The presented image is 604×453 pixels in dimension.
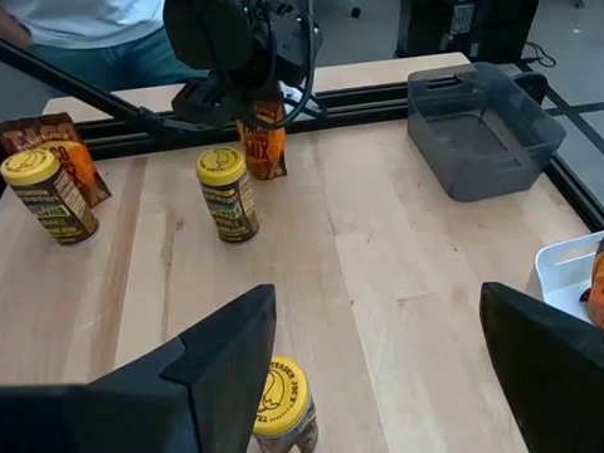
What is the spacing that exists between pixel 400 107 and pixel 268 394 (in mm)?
492

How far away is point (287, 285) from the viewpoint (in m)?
0.44

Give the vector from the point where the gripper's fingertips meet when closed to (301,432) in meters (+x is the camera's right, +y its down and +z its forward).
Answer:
(-0.021, 0.123, 0.172)

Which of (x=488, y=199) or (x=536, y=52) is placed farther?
(x=536, y=52)

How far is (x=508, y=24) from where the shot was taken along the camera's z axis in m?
2.19

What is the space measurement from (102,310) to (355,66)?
57.0cm

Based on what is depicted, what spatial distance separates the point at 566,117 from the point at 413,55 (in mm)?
896

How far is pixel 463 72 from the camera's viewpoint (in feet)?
1.90

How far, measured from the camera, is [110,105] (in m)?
0.55

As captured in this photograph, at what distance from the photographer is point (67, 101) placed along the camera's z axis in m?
0.73

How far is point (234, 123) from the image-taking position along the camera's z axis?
61.1 centimetres

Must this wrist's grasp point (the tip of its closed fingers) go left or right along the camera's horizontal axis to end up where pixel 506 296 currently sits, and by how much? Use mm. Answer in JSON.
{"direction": "right", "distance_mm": 27}

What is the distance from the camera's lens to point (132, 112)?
566 millimetres

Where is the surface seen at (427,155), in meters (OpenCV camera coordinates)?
(0.172, -0.098, 0.546)

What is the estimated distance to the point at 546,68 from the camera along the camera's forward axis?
229.8cm

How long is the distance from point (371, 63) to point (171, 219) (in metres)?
0.47

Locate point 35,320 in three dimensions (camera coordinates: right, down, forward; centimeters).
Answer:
(-27.3, 9.7, 44.1)

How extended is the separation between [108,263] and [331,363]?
282mm

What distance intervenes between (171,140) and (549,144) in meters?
0.50

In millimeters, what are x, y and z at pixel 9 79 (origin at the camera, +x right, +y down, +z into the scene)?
(-1612, -812, 2389)

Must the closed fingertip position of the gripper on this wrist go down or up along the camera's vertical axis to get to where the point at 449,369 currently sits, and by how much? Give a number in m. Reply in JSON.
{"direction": "down", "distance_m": 0.113}

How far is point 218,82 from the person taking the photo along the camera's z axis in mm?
398

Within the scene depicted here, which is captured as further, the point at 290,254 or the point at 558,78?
the point at 558,78

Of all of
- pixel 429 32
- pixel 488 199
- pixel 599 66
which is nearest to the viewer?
pixel 488 199

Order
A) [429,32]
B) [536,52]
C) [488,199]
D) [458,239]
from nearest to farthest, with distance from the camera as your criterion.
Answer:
[458,239], [488,199], [429,32], [536,52]

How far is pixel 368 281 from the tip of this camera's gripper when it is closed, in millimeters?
334
